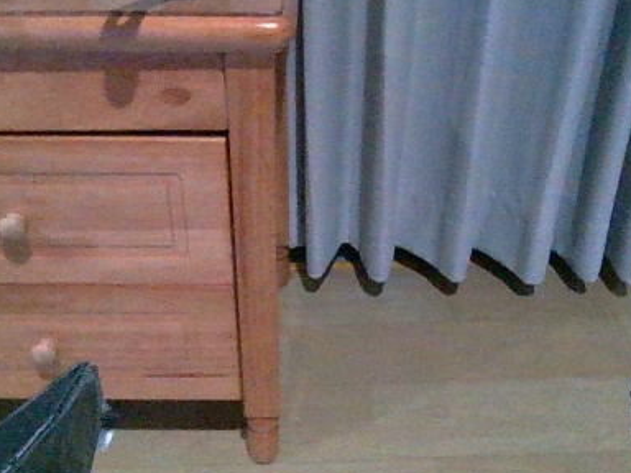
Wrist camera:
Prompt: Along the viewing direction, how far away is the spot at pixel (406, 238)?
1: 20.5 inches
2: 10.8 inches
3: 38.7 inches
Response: 3

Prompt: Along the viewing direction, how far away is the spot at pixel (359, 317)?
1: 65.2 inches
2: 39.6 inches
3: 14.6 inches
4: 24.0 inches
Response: 2

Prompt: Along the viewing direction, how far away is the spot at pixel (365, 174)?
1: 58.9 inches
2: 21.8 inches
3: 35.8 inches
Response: 3

